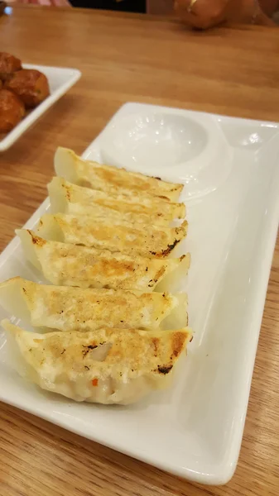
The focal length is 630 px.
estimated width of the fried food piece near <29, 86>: 3.2 cm
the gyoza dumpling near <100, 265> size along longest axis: 8.4 cm
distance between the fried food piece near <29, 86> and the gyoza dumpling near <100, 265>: 21.7 cm
